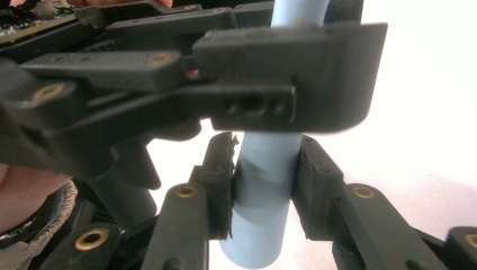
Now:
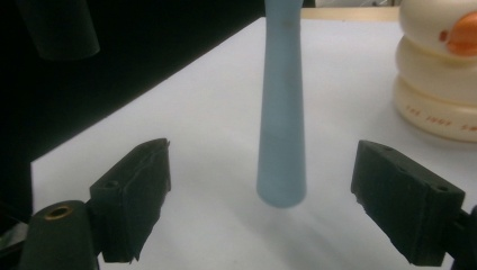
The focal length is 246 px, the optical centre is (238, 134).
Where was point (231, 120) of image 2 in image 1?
hidden
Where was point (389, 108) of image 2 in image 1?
out of view
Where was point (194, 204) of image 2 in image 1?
hidden
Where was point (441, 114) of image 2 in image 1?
out of view
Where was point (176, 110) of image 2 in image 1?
hidden
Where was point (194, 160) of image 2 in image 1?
hidden
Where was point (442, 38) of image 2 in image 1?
out of view
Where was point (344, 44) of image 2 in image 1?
out of view
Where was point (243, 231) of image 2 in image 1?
hidden
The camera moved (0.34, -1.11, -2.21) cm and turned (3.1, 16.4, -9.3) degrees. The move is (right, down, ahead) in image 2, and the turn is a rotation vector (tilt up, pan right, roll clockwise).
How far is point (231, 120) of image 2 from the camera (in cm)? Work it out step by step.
Match in image 1: hidden, so can't triangulate
Depth by eye ≈ 29.2 cm
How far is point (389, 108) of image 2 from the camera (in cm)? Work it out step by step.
Match in image 1: out of view, so can't triangulate
Depth by eye ≈ 22.6 cm
